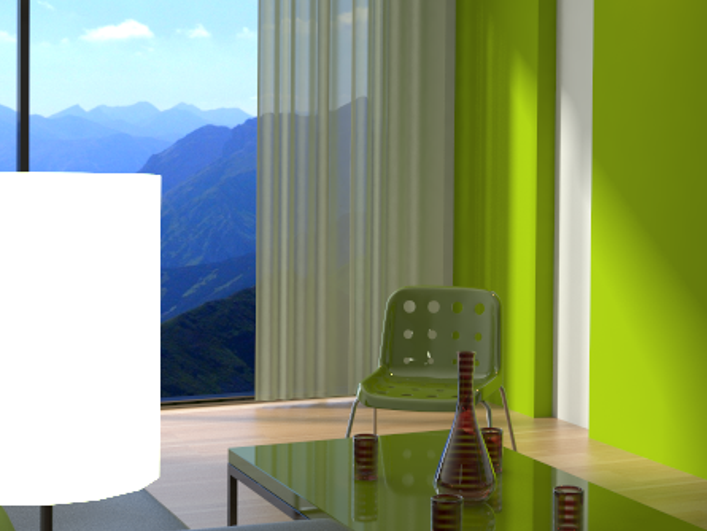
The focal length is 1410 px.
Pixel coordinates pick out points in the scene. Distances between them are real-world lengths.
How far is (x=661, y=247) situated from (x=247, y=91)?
774 centimetres

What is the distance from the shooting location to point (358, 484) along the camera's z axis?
3.98 metres

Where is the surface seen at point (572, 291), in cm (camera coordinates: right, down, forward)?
(103, 12, 659)

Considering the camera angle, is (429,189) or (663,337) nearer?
(663,337)

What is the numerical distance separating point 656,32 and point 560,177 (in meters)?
1.13

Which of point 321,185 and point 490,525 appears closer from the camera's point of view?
point 490,525

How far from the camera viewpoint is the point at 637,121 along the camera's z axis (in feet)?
19.2

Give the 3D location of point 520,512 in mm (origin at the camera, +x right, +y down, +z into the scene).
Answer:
(432, 636, 3662)

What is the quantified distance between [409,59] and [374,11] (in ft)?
1.01

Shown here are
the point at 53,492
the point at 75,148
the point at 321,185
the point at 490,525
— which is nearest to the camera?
the point at 53,492

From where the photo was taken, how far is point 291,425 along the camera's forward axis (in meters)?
6.60

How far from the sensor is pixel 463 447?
372 centimetres

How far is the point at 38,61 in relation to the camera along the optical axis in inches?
500

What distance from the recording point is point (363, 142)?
7.14 metres

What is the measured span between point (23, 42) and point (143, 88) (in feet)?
20.7

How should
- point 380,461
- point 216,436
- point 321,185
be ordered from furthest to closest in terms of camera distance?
1. point 321,185
2. point 216,436
3. point 380,461

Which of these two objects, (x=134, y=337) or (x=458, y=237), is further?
(x=458, y=237)

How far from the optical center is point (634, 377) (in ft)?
19.5

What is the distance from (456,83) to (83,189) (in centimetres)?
584

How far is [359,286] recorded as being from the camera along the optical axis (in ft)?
23.7

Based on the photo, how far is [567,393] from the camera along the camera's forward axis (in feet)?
21.9

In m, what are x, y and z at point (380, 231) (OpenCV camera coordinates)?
(0.14, -0.18, 7.20)

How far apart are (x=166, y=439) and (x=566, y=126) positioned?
7.65ft
